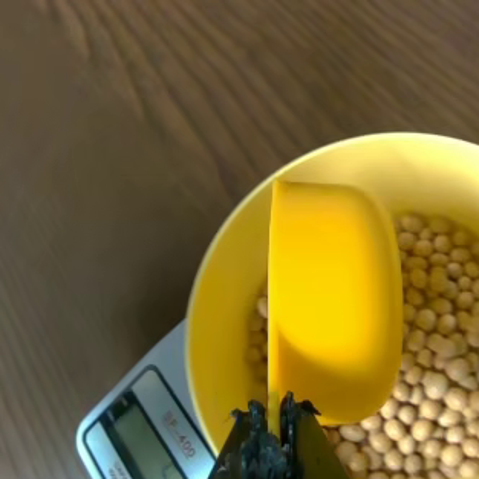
Of the yellow spoon at pixel 335,280 and the bowl at pixel 430,175, the camera is closer to the yellow spoon.
The overall length of the yellow spoon at pixel 335,280 works out to 5 centimeters.
The physical width of the yellow spoon at pixel 335,280 comes out to 3 centimeters.
